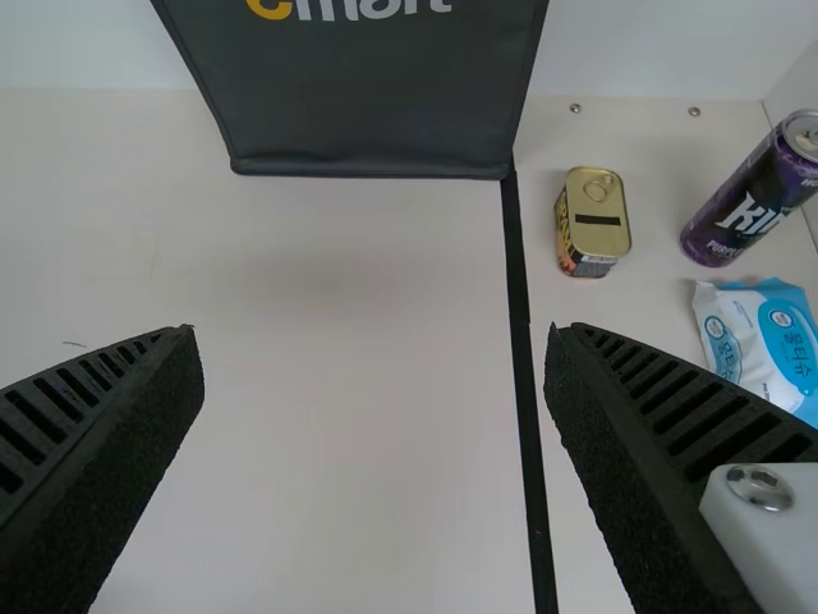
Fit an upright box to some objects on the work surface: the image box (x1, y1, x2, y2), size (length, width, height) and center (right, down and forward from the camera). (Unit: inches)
gold tin can: [555, 166, 631, 278], [4.0, 2.4, 1.9], [6.8, -3.1, 19.2] in

